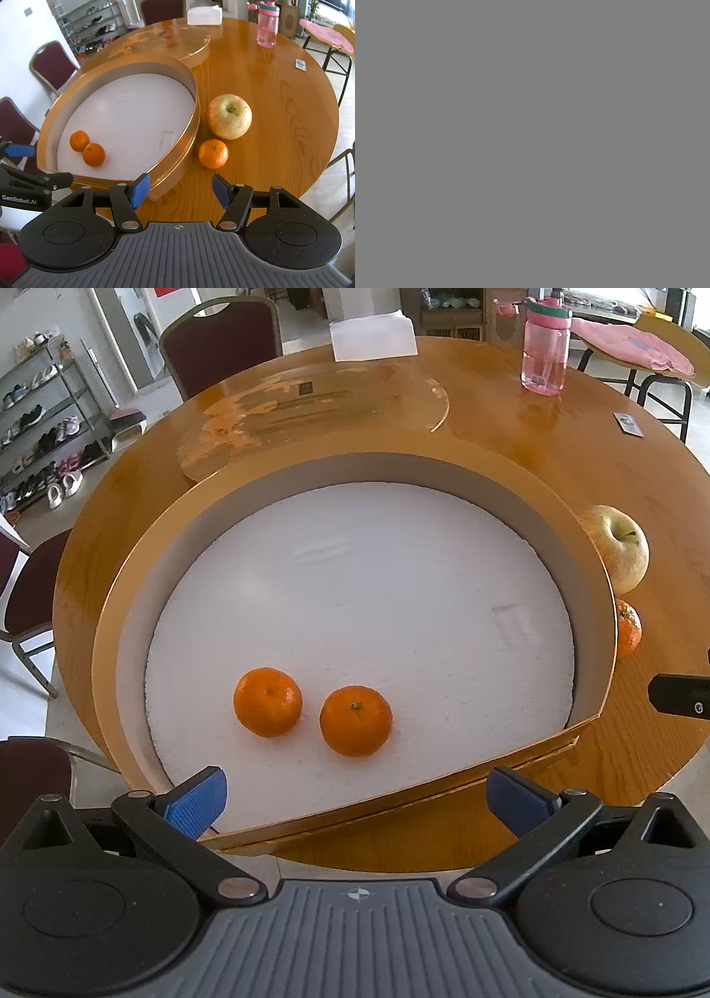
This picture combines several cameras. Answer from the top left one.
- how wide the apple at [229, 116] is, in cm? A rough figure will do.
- 7cm
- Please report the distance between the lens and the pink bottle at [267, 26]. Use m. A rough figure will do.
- The pink bottle at [267, 26] sits about 0.40m away.
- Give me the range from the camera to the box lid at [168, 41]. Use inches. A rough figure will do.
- About 18in from the camera.
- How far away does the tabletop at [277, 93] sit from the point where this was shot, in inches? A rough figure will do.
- Roughly 13in.
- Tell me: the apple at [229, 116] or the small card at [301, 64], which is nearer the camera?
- Looks like the apple.
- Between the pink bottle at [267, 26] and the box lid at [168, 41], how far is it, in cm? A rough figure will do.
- I'd say 34cm.
